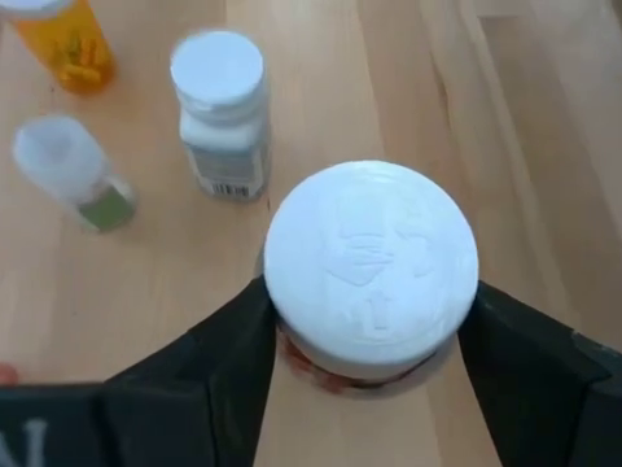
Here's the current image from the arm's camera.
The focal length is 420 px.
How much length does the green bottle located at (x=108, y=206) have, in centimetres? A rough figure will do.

The real-world length of the green bottle located at (x=108, y=206) comes to approximately 6 cm.

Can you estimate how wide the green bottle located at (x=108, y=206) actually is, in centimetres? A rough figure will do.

The width across the green bottle located at (x=108, y=206) works out to 3 cm.

